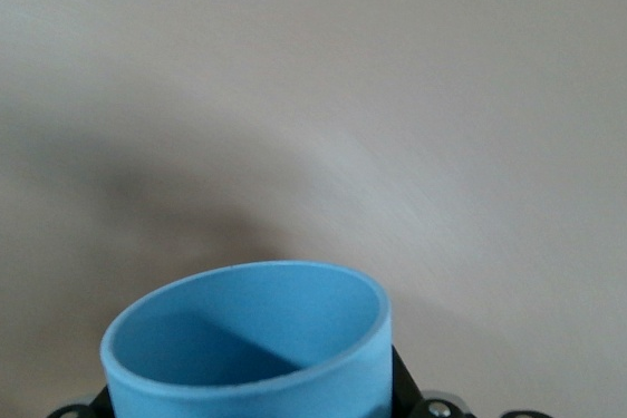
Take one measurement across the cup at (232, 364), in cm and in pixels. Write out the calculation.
Real size: about 7.3 cm
Edge pixels: (103, 364), (391, 364)
Apparent size = 391 - 103 = 288 px
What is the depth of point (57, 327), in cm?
20.8
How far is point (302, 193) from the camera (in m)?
0.21
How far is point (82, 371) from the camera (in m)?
0.21
